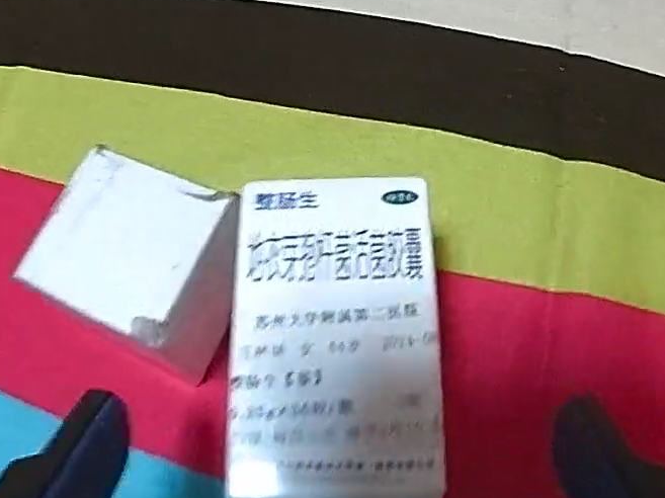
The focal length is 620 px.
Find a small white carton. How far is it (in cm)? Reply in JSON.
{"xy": [138, 247], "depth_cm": 13.4}
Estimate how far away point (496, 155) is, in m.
0.180
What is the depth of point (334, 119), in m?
0.188
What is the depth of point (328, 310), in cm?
12.0
